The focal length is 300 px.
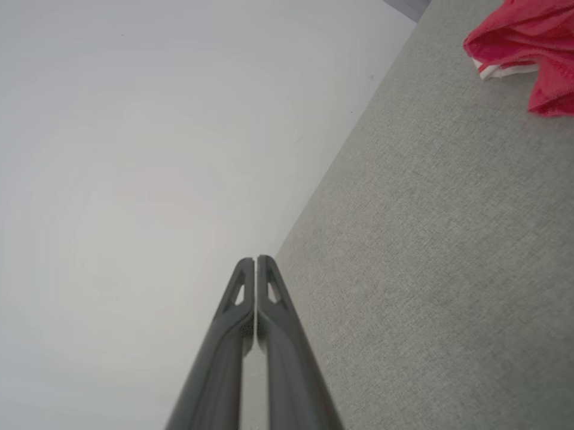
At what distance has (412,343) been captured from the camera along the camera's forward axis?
0.654 ft

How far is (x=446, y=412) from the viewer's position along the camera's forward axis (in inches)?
6.67

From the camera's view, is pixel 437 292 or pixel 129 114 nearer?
pixel 437 292

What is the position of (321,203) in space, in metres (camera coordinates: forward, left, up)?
(0.386, -0.043, 0.015)

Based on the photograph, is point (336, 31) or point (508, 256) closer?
point (508, 256)

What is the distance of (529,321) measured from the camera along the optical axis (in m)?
0.152

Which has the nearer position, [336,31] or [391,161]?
[391,161]

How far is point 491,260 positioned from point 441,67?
19.0cm

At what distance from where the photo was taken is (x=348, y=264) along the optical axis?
282mm

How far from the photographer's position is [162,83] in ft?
1.456

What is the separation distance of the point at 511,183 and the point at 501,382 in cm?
10.6

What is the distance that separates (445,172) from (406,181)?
0.116 ft

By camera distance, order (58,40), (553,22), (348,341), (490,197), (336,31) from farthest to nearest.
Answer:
1. (336,31)
2. (58,40)
3. (348,341)
4. (490,197)
5. (553,22)

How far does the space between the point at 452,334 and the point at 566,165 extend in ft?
0.348

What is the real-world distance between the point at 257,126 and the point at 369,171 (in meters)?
0.257

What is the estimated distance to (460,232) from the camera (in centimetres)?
19.8

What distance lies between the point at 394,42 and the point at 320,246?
0.406m

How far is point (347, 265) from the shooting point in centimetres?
28.3

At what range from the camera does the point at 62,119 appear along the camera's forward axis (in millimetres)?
425

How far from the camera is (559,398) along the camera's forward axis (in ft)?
0.437

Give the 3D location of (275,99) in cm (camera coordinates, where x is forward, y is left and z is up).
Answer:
(49.8, 2.0, 19.5)

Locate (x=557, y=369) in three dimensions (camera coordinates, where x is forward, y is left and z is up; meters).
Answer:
(0.137, -0.117, -0.067)

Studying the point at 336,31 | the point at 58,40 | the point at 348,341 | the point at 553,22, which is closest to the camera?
the point at 553,22
